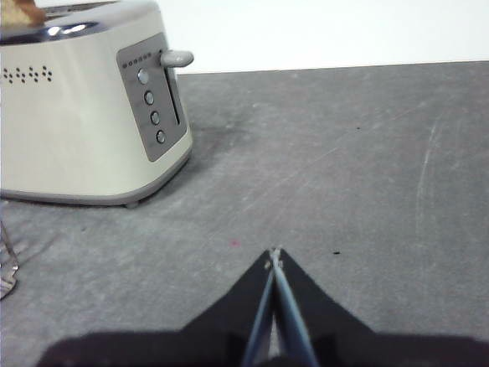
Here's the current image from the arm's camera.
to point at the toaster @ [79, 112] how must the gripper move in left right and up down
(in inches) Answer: That's 6.7 in to the left and 0.5 in up.
